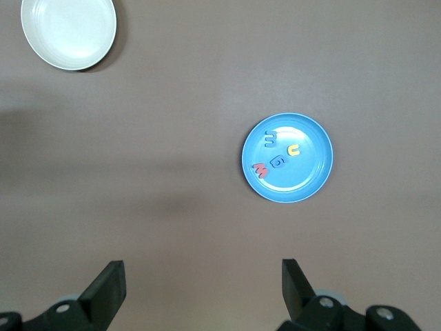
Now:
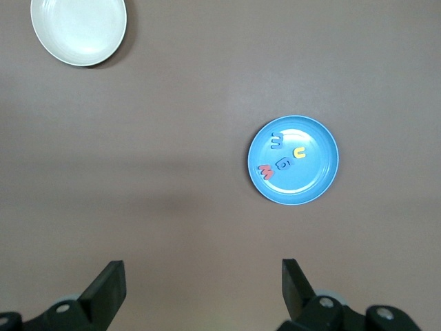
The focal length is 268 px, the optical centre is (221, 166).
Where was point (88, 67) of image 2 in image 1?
[80, 71]
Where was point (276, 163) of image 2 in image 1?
[271, 161]
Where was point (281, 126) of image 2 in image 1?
[274, 124]
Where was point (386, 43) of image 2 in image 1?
[378, 37]
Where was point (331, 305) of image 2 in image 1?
on the gripper
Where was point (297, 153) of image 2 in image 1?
[291, 150]
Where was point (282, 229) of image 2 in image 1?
[278, 228]
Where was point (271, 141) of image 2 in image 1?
[264, 139]
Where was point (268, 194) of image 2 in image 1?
[263, 193]
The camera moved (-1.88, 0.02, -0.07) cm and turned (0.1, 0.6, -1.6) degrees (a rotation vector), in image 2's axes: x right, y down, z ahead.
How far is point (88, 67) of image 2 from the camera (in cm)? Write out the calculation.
Same point in image 1: (80, 71)
Lens distortion: small
Corrected for the turn = (80, 71) rotated by (-0.1, -0.6, 1.6) degrees = (79, 67)
Shift in x = 79 - 88 = -9 px, too small to triangulate
Depth ≈ 58.4 cm
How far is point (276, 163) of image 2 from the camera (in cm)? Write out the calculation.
Same point in image 1: (271, 161)
Lens distortion: small
Corrected for the turn = (271, 161) rotated by (-0.1, -0.6, 1.6) degrees = (268, 163)
Shift in x = 268 - 276 = -8 px, too small to triangulate
Depth ≈ 60.1 cm
